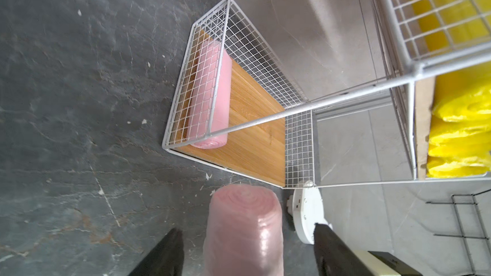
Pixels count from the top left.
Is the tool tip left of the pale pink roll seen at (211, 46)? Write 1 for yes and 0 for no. 0
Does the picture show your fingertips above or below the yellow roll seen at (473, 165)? Below.
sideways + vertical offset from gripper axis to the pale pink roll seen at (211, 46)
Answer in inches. 2 in left, then 3 in up.
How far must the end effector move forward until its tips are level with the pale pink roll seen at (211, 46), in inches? 9 in.
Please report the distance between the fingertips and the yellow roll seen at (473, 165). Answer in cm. 27 cm.
